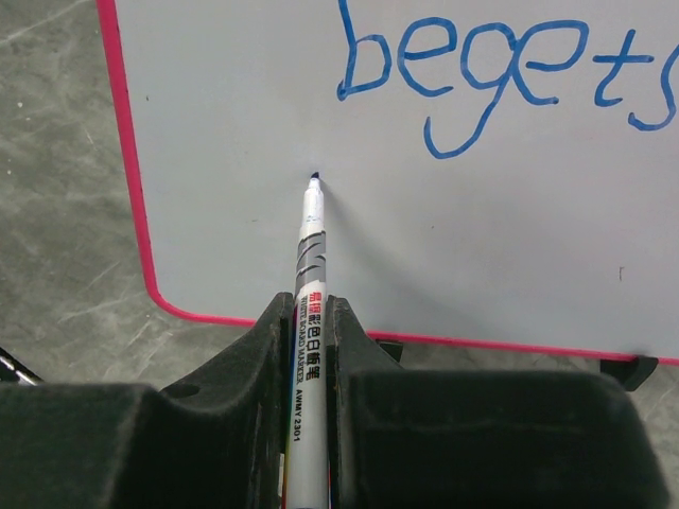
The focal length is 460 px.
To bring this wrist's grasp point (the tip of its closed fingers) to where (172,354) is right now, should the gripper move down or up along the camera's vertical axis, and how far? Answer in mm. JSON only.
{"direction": "down", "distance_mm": 42}

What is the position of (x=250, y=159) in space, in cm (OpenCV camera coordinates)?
(-3.5, -3.8, 18.3)

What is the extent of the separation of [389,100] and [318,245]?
6.3 centimetres

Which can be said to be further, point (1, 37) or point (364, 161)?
point (1, 37)

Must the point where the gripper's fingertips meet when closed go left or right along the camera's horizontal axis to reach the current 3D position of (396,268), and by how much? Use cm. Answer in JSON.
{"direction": "right", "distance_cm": 3.6}

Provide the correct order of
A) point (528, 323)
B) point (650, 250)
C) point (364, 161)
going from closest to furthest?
1. point (364, 161)
2. point (650, 250)
3. point (528, 323)

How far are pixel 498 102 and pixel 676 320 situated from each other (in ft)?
0.581

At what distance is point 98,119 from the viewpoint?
0.290 metres

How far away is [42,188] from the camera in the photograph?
279mm

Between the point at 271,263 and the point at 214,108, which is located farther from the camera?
the point at 271,263

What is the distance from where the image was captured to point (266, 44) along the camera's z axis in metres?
0.152

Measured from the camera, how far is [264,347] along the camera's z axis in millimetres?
101

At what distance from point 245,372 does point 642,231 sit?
0.671 feet

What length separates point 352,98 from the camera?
171 millimetres

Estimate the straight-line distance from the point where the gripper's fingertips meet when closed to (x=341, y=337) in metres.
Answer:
0.042

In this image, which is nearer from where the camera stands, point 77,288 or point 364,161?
point 364,161

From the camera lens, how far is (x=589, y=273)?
231 mm

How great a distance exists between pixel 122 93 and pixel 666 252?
24.9 cm

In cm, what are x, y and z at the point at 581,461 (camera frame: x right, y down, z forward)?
(1.6, 1.4, 3.1)

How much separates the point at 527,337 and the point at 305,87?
0.627 ft

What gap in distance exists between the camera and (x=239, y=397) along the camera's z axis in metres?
0.072

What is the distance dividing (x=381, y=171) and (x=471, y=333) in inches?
4.80

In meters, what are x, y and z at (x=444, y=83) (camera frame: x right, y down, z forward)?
(0.038, -0.063, 0.169)

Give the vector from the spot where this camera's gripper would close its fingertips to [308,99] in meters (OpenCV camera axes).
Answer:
(-0.004, -0.075, 0.018)

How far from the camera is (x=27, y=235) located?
274 mm

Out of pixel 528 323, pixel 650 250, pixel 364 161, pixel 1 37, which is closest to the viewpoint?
pixel 364 161

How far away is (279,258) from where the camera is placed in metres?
0.225
